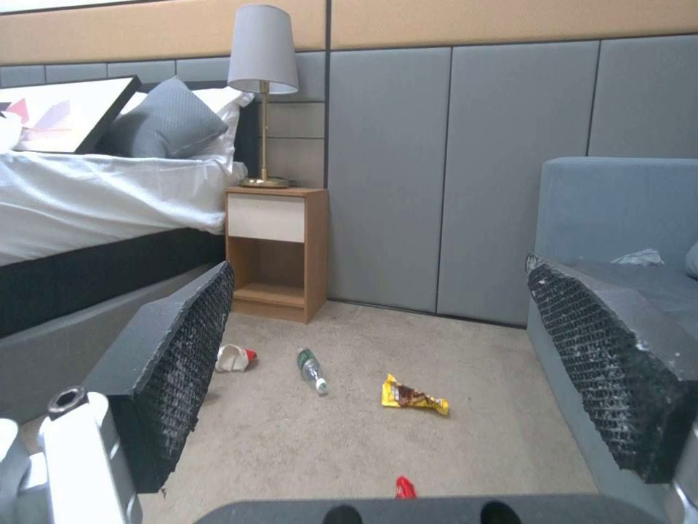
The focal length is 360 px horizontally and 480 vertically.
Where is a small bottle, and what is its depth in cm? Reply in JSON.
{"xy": [311, 367], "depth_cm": 111.1}
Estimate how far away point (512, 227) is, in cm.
148.0
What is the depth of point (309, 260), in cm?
146.6
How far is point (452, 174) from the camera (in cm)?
152.7
